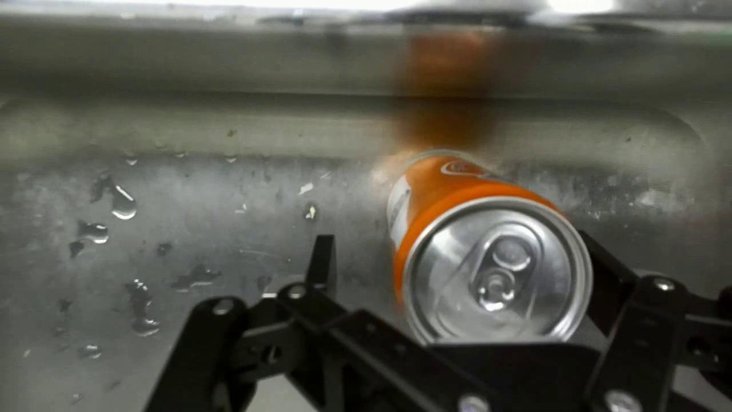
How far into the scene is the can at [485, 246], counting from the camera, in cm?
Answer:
It's 12.0cm away.
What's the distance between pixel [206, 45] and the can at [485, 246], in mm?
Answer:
94mm
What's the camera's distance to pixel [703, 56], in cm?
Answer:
It's about 10.9cm away.
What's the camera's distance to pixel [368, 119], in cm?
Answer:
21.0cm, roughly.
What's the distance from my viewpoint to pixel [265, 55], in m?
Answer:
Pixel [265, 55] sits about 0.121m away.
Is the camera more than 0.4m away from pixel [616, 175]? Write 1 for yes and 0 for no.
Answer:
0
